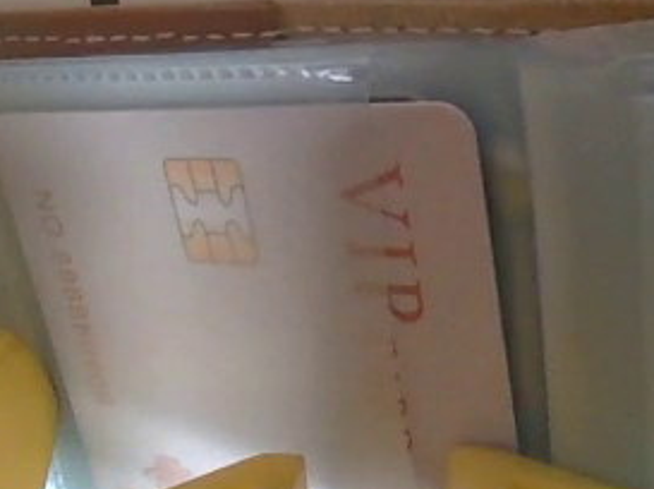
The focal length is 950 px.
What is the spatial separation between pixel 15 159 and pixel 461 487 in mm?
57

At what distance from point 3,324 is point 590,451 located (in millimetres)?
71

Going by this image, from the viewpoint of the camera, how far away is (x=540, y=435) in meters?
0.089

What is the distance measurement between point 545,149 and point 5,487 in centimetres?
6.8

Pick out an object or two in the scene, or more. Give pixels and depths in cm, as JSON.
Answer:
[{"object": "top credit card", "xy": [276, 262], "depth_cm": 9.0}]

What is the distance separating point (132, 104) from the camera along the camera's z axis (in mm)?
91

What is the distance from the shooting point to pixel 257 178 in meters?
0.087

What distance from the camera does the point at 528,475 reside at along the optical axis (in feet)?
0.273

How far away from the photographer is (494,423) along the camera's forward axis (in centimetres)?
8.9

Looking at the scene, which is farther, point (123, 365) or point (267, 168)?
point (123, 365)

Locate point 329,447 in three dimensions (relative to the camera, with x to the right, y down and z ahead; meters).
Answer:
(0.000, 0.020, 0.099)

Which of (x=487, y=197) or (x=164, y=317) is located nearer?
(x=487, y=197)

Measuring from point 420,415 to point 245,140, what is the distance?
3.1 centimetres

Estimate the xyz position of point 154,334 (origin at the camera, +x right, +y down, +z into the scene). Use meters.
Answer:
(-0.018, 0.009, 0.103)

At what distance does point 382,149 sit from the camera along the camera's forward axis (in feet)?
0.261

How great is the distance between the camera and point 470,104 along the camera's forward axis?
0.076 meters

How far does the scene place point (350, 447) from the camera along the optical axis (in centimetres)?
9.8
